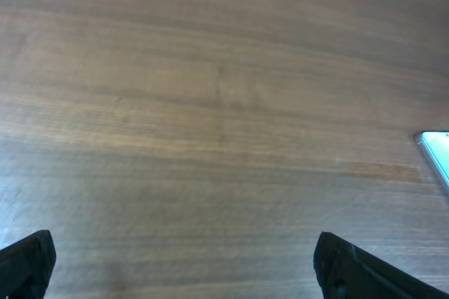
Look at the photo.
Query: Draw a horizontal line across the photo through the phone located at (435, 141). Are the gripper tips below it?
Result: yes
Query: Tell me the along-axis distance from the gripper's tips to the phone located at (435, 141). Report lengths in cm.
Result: 16.7cm
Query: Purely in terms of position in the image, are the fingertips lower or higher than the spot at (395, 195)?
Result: lower
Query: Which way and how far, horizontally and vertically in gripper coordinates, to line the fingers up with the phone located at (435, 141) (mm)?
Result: 240mm to the right, 34mm down
